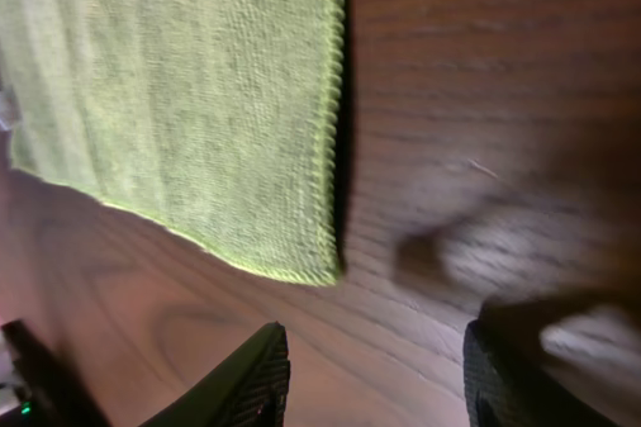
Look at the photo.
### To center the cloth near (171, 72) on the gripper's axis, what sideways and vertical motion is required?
Move 7.2 cm to the left and 5.2 cm up.

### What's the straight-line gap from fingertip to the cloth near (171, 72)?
It's 12.0 cm.

